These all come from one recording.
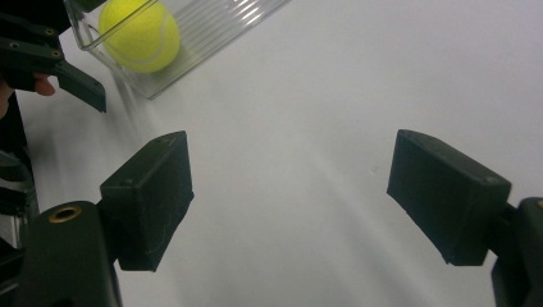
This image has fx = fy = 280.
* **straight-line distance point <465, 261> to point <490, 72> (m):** 0.17
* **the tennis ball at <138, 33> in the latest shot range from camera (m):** 0.23
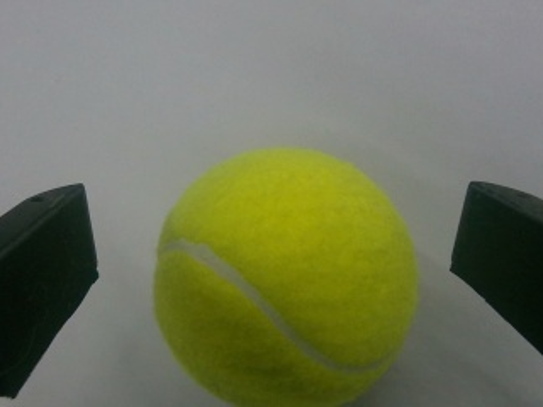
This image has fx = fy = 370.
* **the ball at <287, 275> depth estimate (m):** 0.07
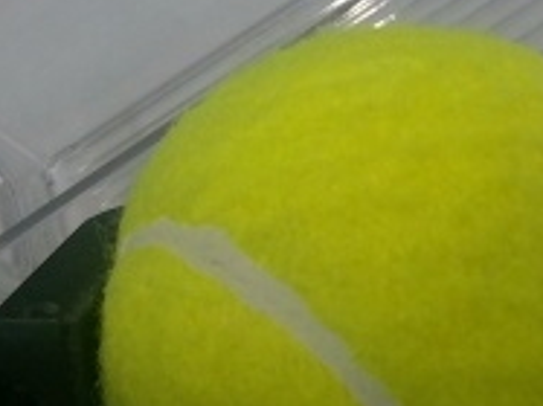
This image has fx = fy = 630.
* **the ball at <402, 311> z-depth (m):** 0.05
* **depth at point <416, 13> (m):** 0.24
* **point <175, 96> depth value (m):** 0.26
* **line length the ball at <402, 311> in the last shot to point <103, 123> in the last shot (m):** 0.24
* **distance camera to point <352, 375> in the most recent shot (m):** 0.05
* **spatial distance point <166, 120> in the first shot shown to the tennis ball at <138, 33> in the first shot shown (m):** 0.07
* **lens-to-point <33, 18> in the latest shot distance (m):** 0.23
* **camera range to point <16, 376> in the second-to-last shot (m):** 0.06
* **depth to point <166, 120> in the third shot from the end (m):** 0.25
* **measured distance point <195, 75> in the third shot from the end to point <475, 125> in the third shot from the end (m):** 0.23
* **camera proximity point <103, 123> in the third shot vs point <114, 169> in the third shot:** point <114, 169> in the third shot
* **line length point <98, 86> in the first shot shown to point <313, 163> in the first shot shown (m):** 0.17
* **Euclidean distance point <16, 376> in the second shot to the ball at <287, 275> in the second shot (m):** 0.05
